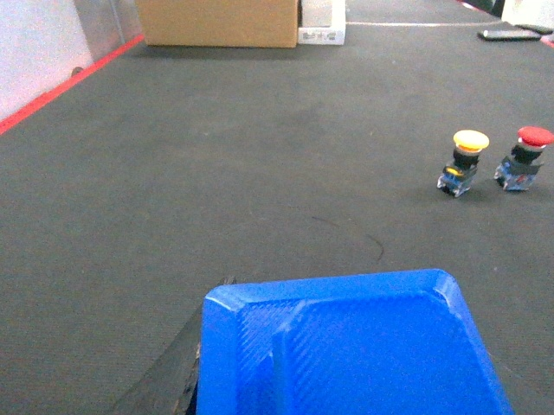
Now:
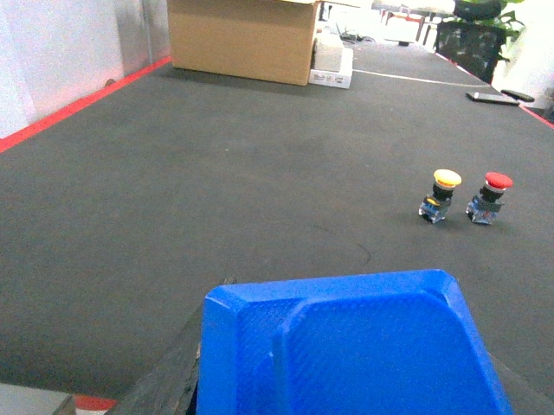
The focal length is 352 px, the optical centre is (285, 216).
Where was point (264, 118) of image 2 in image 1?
[249, 91]
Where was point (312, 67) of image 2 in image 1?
[299, 25]
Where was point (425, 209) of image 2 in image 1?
[445, 181]
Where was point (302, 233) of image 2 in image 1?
[298, 229]
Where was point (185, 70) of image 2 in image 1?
[161, 47]
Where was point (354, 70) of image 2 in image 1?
[347, 23]
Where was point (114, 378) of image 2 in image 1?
out of view
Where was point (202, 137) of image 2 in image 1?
[179, 123]
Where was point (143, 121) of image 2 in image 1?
[113, 112]
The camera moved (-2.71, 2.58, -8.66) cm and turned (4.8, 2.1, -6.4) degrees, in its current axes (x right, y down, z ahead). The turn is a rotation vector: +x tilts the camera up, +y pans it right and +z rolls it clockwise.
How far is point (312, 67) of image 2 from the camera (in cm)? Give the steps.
Match in image 1: (299, 25)
Lens distortion: small
With the camera's turn undone = (299, 25) rotated by (-4.8, -2.1, 6.4) degrees = (305, 64)
Parallax in x = 305 - 312 = -7 px, too small to triangulate
Depth by eye ≈ 117.7 cm
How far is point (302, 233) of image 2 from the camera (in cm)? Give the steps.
Match in image 1: (298, 229)
Lens distortion: small
With the camera's turn undone = (298, 229) rotated by (-4.8, -2.1, 6.4) degrees = (282, 259)
Parallax in y = 259 - 233 = 26 px
Pixels from centre = 259 - 216 = 43 px
Depth = (focal length · move down - pixels from centre · move ahead) / parallax = (352 · 2.58 - 43 · (-8.66)) / 26 = (908.16 - (-372.38)) / 26 = 1280.54 / 26 = 49.3 cm
